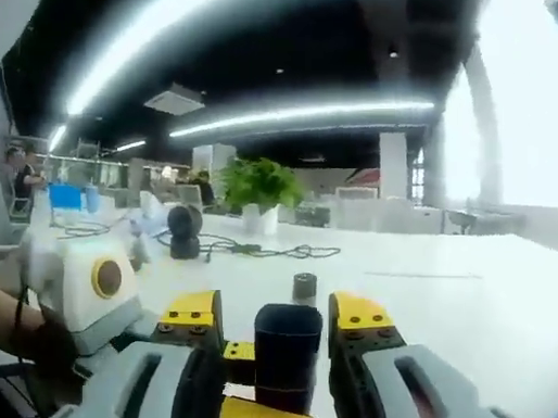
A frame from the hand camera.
Planning a pinch grasp: is the green plant narrower than the 80 mm finger gap? No
What size is the green plant along its longest edge? Measure in millimeters. Digits only. 304
How far is the green plant from where the picture was taken? Measure in millimeters. Digits only. 862
